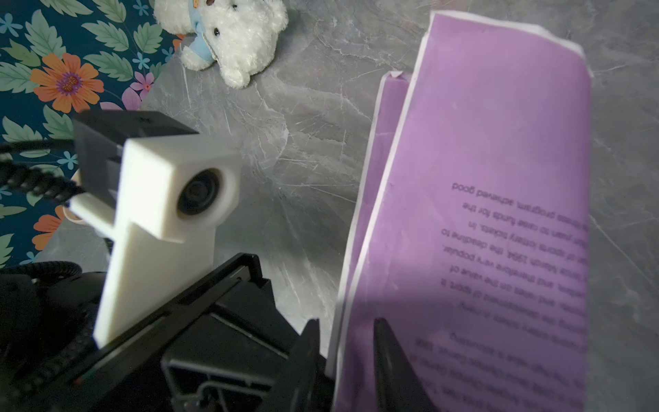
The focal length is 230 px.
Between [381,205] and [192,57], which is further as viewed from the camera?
[192,57]

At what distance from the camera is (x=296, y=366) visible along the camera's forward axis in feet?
0.22

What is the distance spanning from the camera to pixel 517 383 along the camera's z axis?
0.287 feet

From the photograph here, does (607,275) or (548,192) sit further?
(607,275)

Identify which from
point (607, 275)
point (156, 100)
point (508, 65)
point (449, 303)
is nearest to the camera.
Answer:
point (449, 303)

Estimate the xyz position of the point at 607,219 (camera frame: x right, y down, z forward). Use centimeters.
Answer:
(27.6, 1.9, 23.6)

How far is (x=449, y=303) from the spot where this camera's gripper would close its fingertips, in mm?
47

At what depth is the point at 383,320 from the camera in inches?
3.51

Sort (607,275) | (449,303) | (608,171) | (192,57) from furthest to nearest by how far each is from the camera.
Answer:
(192,57)
(608,171)
(607,275)
(449,303)

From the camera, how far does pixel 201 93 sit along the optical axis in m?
0.46

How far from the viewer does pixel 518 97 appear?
115 millimetres

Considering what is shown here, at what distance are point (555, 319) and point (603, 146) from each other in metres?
0.29

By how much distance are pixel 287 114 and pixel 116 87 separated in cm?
44.7

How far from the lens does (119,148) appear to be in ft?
0.24

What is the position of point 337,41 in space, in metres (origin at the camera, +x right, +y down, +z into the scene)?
(-0.004, -0.268, 0.415)

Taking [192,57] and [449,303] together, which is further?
[192,57]

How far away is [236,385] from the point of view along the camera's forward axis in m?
0.09

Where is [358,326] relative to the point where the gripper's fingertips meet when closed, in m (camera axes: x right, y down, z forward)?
(0.007, -0.002, 0.000)

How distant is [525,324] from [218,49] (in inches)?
19.63

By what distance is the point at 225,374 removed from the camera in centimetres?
8.8

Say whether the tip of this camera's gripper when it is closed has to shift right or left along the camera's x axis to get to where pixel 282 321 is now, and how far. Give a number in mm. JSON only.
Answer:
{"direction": "left", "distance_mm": 27}

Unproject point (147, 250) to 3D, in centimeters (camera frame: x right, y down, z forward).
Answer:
(-7.1, 1.7, 8.5)

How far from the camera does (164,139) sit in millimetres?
80

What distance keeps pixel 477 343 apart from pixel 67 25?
752 mm

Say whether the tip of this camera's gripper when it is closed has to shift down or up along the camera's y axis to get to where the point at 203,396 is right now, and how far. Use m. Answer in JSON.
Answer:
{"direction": "down", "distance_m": 0.021}

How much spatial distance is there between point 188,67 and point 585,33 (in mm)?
656

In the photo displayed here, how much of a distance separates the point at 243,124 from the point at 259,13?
165 mm
